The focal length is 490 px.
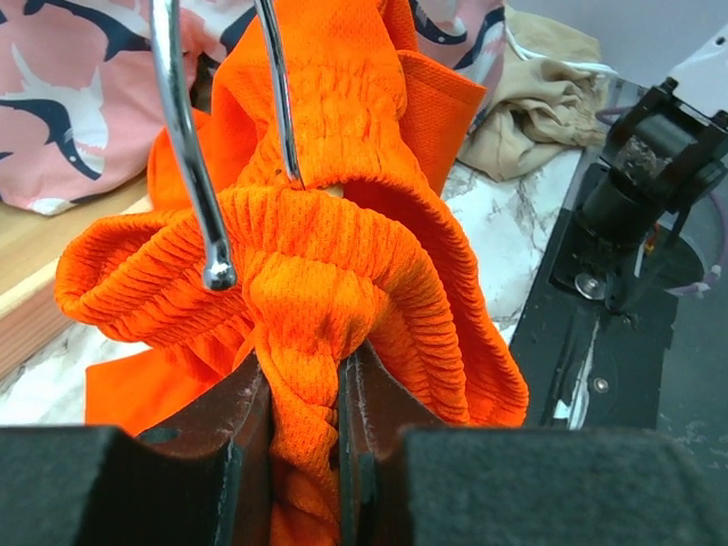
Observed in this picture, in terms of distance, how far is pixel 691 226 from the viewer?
0.543 m

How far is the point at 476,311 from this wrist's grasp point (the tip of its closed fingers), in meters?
0.051

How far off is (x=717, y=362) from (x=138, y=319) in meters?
0.475

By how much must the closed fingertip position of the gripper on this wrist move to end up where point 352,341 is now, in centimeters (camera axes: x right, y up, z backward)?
(1.2, 0.5, 4.0)

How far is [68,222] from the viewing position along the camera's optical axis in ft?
1.314

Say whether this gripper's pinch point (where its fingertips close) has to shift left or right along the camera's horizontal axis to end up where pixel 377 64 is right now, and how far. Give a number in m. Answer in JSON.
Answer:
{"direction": "right", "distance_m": 0.019}

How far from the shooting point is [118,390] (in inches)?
12.25

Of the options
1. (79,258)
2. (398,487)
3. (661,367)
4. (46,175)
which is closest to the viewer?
(398,487)

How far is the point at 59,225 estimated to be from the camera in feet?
1.302

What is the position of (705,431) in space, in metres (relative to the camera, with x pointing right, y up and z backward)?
(0.265, -0.123, -0.390)

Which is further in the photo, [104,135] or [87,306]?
[104,135]

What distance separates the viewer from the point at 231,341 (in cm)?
14.4

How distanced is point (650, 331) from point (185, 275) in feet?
1.416

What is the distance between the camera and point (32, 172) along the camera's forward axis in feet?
1.275

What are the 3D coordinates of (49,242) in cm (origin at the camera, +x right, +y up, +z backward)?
(-25.6, 2.5, -38.5)

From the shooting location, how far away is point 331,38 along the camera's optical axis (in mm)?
154

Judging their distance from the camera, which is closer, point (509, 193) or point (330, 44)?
point (330, 44)

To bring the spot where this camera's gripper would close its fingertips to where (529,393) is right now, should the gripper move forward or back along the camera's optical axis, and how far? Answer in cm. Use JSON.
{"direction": "forward", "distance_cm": 23.9}

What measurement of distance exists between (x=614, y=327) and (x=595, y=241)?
0.306 ft

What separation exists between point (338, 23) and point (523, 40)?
541 millimetres

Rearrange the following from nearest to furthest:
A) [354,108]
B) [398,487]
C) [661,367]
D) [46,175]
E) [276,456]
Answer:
1. [398,487]
2. [276,456]
3. [354,108]
4. [46,175]
5. [661,367]

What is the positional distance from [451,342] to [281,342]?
0.054 m

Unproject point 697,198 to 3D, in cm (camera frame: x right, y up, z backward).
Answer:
(26.6, 5.9, -40.4)

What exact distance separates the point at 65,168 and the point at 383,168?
37.2cm

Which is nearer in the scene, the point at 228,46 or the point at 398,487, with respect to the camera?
the point at 398,487

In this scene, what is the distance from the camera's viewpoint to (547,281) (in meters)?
0.459

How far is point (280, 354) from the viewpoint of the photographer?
105 mm
